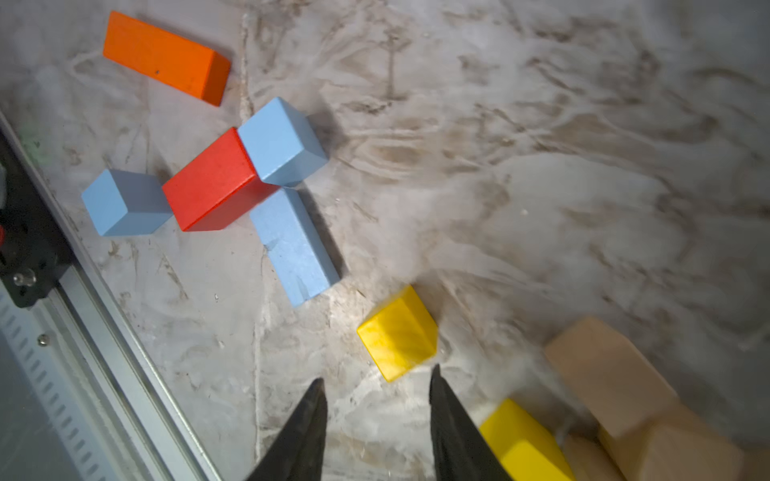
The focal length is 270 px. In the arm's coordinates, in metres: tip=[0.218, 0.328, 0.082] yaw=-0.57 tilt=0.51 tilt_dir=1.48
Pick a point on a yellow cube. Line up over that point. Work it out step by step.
Yellow cube: pixel (398, 333)
Spot straight below the gripper: (399, 352)
Gap right in the image: about -0.001 m
Gap up in the image: about 0.009 m
Image right, in the arm's axes = (cos(yaw), sin(yaw)) = (cos(-0.57), sin(-0.57)) = (0.842, -0.540)
Image up, in the arm's axes = (-sin(yaw), cos(yaw)) = (0.540, 0.842)
Move = gap right * image right + gap up * image up = -0.001 * (0.842, -0.540) + 0.009 * (0.540, 0.842) = (0.004, 0.008) m
New position = tip + move = (0.218, 0.328) + (0.004, 0.008) = (0.222, 0.336) m
Length of the move = sqrt(0.004^2 + 0.008^2) = 0.009 m
Lined up before moving (within 0.02 m)? 0.009 < 0.02, so yes
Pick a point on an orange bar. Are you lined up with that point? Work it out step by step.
Orange bar: pixel (165, 57)
Spot straight below the gripper: (399, 352)
Gap right in the image: about -0.153 m
Gap up in the image: about 0.156 m
Image right, in the arm's axes = (cos(yaw), sin(yaw)) = (cos(-0.57), sin(-0.57)) = (0.842, -0.540)
Image up, in the arm's axes = (-sin(yaw), cos(yaw)) = (0.540, 0.842)
Move = gap right * image right + gap up * image up = -0.153 * (0.842, -0.540) + 0.156 * (0.540, 0.842) = (-0.045, 0.214) m
New position = tip + move = (0.218, 0.328) + (-0.045, 0.214) = (0.173, 0.542) m
Length of the move = sqrt((-0.045)^2 + 0.214^2) = 0.219 m
Lined up (within 0.02 m)? 0.219 >= 0.02, so no
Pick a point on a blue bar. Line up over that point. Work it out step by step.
Blue bar: pixel (299, 267)
Spot straight below the gripper: (399, 352)
Gap right in the image: about -0.061 m
Gap up in the image: about 0.034 m
Image right, in the arm's axes = (cos(yaw), sin(yaw)) = (cos(-0.57), sin(-0.57)) = (0.842, -0.540)
Image up, in the arm's axes = (-sin(yaw), cos(yaw)) = (0.540, 0.842)
Move = gap right * image right + gap up * image up = -0.061 * (0.842, -0.540) + 0.034 * (0.540, 0.842) = (-0.033, 0.062) m
New position = tip + move = (0.218, 0.328) + (-0.033, 0.062) = (0.185, 0.390) m
Length of the move = sqrt((-0.033)^2 + 0.062^2) = 0.070 m
Lined up before moving (within 0.02 m)? 0.070 >= 0.02, so no
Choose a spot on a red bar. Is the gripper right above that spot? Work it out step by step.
Red bar: pixel (215, 181)
Spot straight below the gripper: (399, 352)
Gap right in the image: about -0.103 m
Gap up in the image: about 0.079 m
Image right, in the arm's axes = (cos(yaw), sin(yaw)) = (cos(-0.57), sin(-0.57)) = (0.842, -0.540)
Image up, in the arm's axes = (-sin(yaw), cos(yaw)) = (0.540, 0.842)
Move = gap right * image right + gap up * image up = -0.103 * (0.842, -0.540) + 0.079 * (0.540, 0.842) = (-0.044, 0.122) m
New position = tip + move = (0.218, 0.328) + (-0.044, 0.122) = (0.174, 0.450) m
Length of the move = sqrt((-0.044)^2 + 0.122^2) = 0.130 m
Lined up (within 0.02 m)? 0.130 >= 0.02, so no
